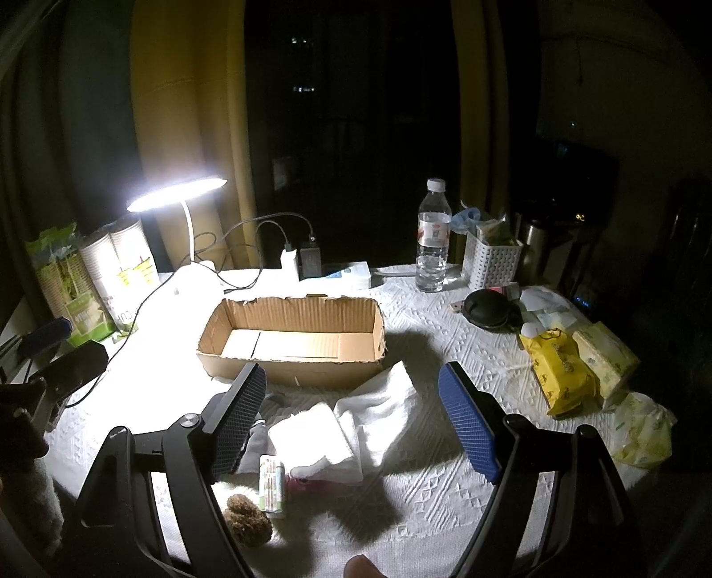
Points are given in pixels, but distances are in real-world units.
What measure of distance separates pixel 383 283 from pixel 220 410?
1.710ft

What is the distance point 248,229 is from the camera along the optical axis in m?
0.70

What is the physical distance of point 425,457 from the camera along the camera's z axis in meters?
0.27

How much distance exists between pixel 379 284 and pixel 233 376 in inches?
13.73

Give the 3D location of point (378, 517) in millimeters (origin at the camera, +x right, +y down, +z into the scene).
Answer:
(27, 240, 214)

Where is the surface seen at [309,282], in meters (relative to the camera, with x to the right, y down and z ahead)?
(-0.087, -0.014, 0.551)

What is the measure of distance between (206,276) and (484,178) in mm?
986

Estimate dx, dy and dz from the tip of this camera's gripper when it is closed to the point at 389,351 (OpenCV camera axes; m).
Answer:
(0.057, 0.061, 0.292)

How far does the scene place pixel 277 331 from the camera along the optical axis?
454mm

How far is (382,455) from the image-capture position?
0.27 meters

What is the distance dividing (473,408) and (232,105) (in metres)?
0.69

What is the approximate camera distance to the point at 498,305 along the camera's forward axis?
1.419ft

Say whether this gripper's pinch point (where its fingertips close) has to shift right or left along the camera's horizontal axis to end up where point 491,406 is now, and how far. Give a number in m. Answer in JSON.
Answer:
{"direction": "right", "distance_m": 0.048}

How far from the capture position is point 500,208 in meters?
0.98

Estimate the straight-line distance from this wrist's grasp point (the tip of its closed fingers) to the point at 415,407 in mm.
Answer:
190

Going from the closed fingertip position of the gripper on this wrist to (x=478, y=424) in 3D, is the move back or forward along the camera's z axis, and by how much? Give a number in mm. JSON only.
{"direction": "back", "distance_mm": 54}

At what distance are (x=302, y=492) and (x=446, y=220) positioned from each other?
1.561ft

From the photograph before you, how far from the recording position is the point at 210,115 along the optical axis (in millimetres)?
488

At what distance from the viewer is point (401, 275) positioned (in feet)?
1.99

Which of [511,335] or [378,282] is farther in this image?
[378,282]

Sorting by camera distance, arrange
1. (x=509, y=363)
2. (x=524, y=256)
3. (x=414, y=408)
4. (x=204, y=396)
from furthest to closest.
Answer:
1. (x=524, y=256)
2. (x=509, y=363)
3. (x=204, y=396)
4. (x=414, y=408)

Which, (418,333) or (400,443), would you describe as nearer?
(400,443)

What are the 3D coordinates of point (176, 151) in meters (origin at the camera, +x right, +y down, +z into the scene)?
(-0.404, -0.317, 0.475)

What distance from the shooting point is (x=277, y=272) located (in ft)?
2.05

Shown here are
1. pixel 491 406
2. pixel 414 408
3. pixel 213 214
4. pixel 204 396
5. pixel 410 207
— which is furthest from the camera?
pixel 410 207

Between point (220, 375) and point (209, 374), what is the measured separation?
0.02 m

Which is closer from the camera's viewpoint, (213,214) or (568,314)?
(568,314)
